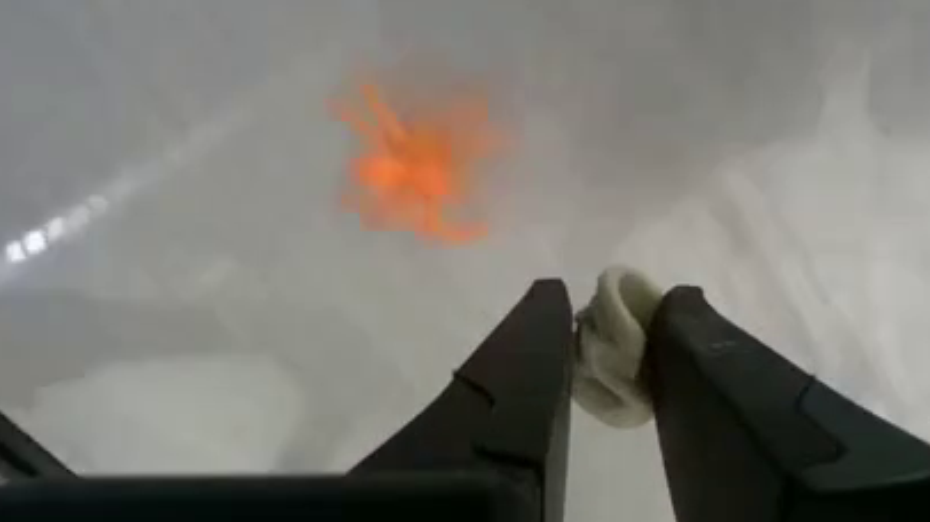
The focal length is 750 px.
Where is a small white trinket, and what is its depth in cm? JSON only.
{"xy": [619, 349], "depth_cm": 10.6}
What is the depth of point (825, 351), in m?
0.141
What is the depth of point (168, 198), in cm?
14.8
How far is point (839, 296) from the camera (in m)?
0.135
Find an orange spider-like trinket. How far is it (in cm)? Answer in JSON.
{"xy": [413, 163], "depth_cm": 13.5}
